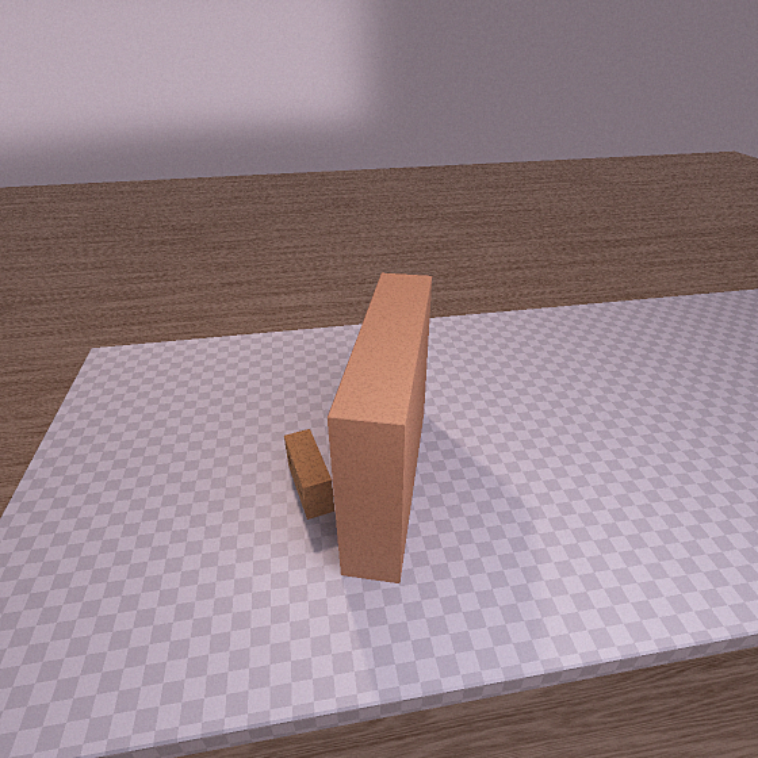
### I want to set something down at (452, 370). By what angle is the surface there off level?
0°

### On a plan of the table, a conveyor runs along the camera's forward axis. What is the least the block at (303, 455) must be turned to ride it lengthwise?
21°

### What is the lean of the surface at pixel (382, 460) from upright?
0°

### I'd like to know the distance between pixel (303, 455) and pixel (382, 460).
7.2 in

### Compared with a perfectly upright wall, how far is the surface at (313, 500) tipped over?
0°

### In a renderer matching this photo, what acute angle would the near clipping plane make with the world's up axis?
36°

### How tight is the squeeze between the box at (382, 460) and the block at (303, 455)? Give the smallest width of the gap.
0.9 in

